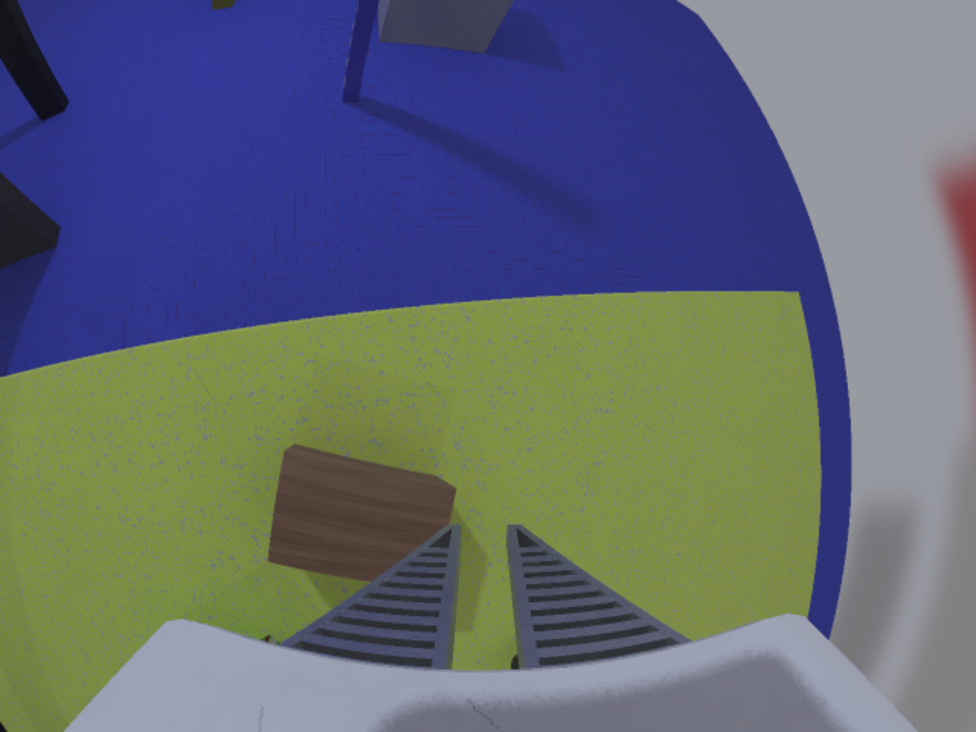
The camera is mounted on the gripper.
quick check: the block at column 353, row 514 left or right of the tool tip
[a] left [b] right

[a]

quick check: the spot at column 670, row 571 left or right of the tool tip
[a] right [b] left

[a]

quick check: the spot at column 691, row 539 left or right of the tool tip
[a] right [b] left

[a]

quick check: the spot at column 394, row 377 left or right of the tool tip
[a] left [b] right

[a]

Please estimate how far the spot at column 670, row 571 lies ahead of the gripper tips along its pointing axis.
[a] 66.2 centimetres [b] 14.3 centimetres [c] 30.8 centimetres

[b]

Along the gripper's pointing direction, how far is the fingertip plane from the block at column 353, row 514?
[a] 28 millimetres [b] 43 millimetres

[b]

